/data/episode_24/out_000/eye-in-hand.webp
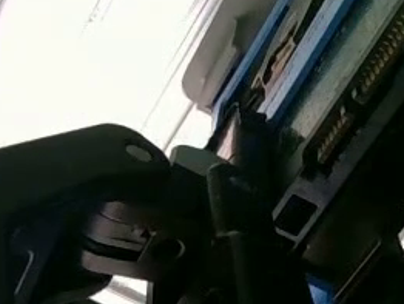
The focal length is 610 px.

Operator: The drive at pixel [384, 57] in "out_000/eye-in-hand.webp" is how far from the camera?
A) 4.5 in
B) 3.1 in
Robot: A
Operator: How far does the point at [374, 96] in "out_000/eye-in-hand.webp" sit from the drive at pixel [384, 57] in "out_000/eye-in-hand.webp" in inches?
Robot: 0.3 in.
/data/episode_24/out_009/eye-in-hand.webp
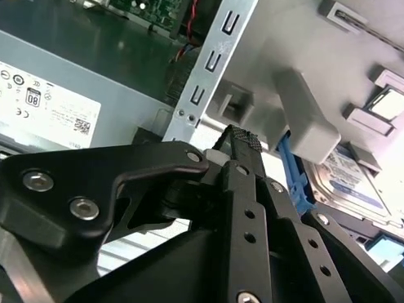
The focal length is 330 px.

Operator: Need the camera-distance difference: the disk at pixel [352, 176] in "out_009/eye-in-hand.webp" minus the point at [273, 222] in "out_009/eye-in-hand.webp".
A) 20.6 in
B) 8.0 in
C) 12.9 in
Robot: B
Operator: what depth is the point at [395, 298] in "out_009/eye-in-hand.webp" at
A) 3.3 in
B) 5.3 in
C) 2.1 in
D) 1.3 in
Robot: A
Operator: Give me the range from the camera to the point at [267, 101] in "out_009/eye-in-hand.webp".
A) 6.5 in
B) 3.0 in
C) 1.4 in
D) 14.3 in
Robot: D
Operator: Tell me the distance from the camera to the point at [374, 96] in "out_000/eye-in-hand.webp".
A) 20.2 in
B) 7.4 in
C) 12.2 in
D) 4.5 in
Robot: D
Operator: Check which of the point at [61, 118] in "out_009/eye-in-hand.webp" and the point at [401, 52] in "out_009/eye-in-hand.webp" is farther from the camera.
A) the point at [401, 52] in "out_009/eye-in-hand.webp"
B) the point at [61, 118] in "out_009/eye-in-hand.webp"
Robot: A
